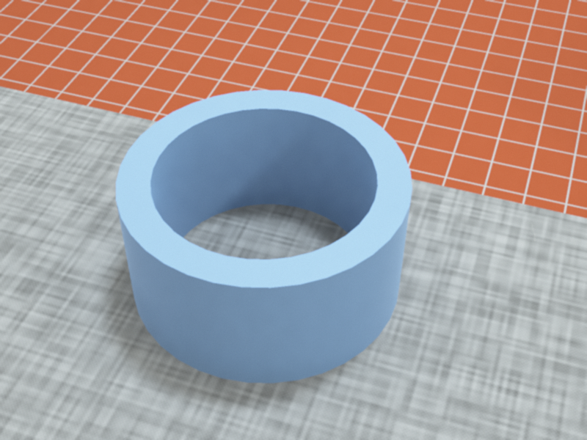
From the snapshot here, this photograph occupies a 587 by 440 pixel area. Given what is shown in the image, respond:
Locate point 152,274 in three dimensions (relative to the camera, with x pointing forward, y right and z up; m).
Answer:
(0.277, -0.044, -0.017)

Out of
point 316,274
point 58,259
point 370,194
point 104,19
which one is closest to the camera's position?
point 316,274

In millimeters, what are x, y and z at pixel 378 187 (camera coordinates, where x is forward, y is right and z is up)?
(292, 28, 11)

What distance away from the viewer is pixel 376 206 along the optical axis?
28.5 centimetres

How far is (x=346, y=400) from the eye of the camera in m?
0.288

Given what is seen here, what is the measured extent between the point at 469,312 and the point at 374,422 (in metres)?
0.059

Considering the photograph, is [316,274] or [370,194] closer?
[316,274]

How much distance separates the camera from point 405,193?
0.950ft

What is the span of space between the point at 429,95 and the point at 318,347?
1186mm

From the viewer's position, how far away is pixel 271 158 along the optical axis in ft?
1.111

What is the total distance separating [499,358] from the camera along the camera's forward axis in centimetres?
30.1

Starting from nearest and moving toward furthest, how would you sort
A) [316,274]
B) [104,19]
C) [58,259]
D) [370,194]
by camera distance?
[316,274] → [370,194] → [58,259] → [104,19]

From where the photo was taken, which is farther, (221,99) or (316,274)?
(221,99)

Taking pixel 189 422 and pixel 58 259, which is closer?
pixel 189 422

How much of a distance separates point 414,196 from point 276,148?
0.063 metres

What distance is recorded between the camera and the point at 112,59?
1496mm

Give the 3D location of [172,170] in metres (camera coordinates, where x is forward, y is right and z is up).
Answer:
(0.316, -0.043, 0.018)

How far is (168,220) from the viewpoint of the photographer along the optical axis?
1.066 ft

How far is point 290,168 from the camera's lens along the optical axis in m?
0.341

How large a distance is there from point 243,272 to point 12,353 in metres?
0.094

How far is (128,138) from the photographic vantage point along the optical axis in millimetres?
386

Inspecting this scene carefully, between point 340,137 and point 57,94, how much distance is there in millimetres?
1188
